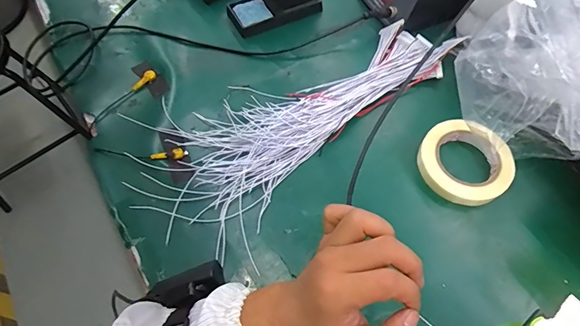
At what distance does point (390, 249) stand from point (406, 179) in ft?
0.80

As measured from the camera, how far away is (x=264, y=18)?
0.64 meters

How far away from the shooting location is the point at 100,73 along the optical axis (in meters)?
0.61

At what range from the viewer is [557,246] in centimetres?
48.2

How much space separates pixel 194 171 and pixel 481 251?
0.37 metres

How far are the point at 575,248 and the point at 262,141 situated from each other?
411 mm

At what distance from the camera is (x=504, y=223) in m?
0.50

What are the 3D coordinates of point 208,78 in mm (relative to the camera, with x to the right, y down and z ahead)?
(-119, -123, 569)

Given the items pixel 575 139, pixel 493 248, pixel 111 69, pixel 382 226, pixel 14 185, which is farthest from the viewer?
pixel 14 185

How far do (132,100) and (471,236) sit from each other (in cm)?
50.4

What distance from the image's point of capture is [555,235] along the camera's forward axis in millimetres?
489

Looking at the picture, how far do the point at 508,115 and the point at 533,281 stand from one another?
197mm

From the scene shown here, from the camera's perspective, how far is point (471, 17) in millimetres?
579

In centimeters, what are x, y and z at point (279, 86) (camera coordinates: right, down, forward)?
(-1.5, -11.5, 58.7)

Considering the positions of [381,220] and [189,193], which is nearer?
[381,220]

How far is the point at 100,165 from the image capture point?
510mm

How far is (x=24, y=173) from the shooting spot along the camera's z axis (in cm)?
116.4

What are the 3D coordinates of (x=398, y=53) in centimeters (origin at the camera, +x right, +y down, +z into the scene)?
(16.7, -16.8, 59.6)

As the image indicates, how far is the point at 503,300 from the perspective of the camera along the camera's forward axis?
17.50 inches

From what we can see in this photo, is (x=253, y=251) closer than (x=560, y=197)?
Yes

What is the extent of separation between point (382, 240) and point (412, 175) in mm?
249

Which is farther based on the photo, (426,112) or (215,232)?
(426,112)

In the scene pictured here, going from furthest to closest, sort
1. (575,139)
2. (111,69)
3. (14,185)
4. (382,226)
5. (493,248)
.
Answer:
(14,185) → (111,69) → (493,248) → (575,139) → (382,226)
